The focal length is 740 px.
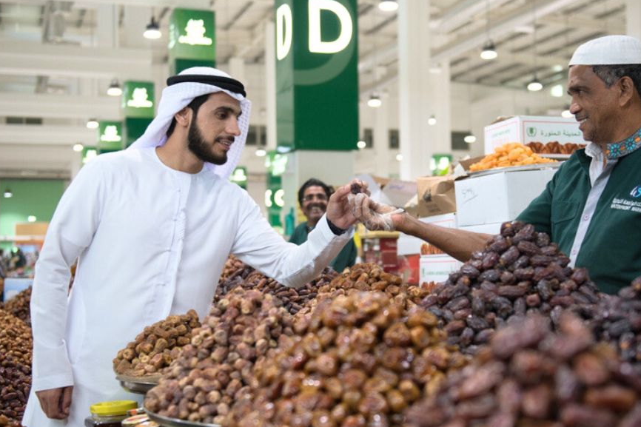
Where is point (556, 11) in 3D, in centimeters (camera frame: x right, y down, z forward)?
(583, -500, 1812)

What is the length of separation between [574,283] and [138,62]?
14220 mm

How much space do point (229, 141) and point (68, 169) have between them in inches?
1339

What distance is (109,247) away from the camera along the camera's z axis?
2908 mm

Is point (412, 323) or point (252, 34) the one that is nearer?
point (412, 323)

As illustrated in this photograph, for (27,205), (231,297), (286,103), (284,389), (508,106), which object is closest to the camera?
(284,389)

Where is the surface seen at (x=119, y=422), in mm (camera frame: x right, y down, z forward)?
(-600, 628, 2262)

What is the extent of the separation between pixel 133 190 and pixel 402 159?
357 inches

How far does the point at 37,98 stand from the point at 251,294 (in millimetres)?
18876

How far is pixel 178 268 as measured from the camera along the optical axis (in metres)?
2.98

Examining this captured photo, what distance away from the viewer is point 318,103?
25.2ft

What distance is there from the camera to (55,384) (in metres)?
2.71

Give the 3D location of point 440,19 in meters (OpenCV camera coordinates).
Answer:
(2.81, -4.53, 17.27)

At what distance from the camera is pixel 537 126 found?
202 inches

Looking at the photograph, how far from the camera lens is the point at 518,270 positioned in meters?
1.88

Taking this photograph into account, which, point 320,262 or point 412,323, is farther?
point 320,262

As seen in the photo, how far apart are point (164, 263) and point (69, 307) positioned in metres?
0.40

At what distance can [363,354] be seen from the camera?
4.62ft

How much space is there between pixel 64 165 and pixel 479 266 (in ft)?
112

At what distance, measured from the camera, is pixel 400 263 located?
8.23 meters

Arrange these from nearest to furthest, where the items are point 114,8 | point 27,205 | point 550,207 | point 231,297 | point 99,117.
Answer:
point 231,297 < point 550,207 < point 114,8 < point 99,117 < point 27,205

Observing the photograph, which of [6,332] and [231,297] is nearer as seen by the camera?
[231,297]

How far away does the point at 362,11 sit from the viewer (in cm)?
1904
